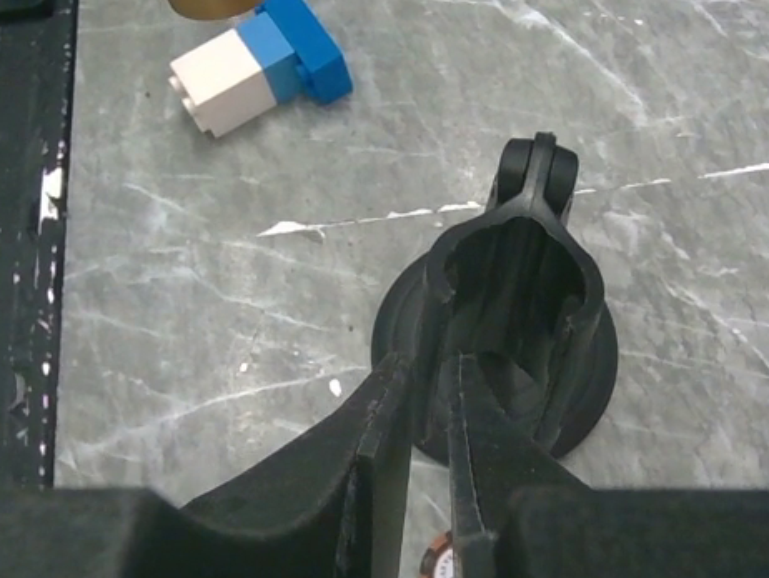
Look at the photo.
Centering the tool tip on the blue-and-white block @ 272,60 calls for a sideways translation of 8.8 cm to the left.
Depth-wise, along the approach, the blue-and-white block @ 272,60 lies in front of the fingers by 24.1 cm.
